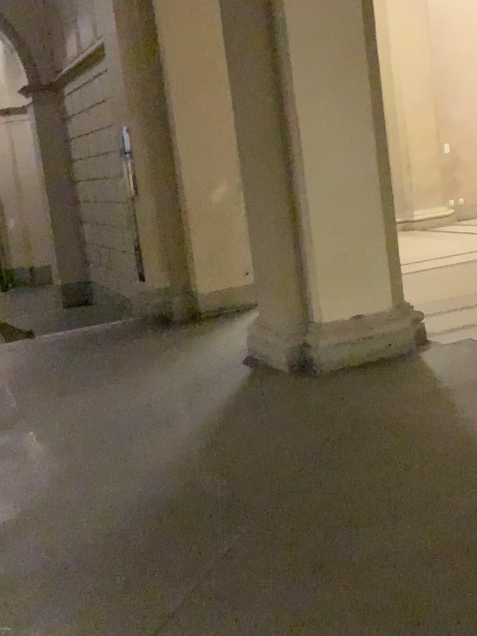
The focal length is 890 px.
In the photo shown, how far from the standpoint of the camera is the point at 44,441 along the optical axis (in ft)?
16.2

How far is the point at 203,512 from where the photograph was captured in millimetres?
3680

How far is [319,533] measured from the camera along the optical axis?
3.34m

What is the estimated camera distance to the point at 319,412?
188 inches

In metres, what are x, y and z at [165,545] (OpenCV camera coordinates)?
(-0.27, 0.85, 3.41)

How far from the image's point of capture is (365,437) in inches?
169

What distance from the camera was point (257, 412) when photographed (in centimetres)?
491

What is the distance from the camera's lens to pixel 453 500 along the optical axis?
346 centimetres

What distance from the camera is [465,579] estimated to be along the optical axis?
9.33ft

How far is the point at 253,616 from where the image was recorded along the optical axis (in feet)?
9.24

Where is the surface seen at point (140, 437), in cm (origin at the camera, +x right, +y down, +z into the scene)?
(-51, 63, 478)
